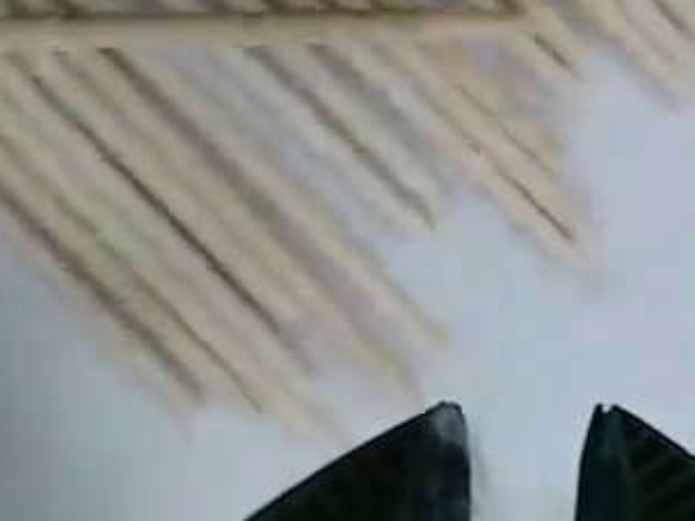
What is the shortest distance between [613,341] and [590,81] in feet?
0.183

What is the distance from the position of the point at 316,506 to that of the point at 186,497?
0.379ft

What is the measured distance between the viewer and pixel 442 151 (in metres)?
0.204

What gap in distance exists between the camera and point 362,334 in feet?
0.700

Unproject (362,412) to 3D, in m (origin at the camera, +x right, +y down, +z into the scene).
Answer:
(0.003, 0.032, 0.218)

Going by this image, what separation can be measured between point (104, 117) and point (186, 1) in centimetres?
2.7

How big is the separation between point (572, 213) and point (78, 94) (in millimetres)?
98

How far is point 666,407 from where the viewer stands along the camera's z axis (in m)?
0.220

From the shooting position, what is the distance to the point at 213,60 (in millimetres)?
202

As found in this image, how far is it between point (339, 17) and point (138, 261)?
61mm

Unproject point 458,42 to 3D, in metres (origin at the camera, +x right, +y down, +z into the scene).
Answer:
(0.021, -0.042, 0.198)

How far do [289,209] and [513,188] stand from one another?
4.5 centimetres

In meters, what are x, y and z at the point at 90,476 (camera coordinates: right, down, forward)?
(-0.051, 0.043, 0.217)

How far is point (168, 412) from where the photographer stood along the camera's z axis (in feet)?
0.710

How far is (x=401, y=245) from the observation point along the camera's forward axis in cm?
20.9

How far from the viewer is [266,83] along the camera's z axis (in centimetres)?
20.3

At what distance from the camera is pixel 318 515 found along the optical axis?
0.358 ft

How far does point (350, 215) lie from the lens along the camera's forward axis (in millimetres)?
208
